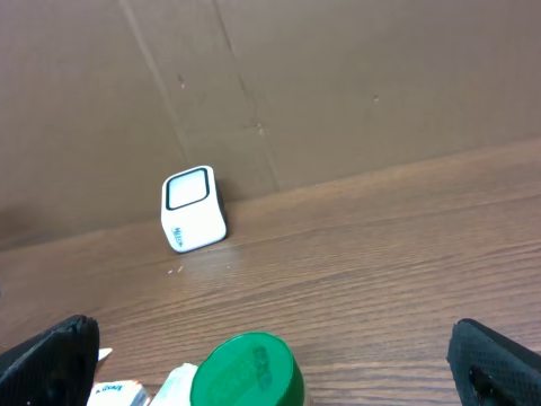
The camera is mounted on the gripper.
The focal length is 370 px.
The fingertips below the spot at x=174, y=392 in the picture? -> No.
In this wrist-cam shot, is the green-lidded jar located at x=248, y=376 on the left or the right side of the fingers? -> Left.
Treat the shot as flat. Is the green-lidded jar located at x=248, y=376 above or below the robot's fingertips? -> Below.
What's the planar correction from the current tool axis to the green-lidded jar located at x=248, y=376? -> Left 17 mm / down 115 mm.
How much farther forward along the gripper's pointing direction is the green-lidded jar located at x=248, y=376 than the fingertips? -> 84 mm.
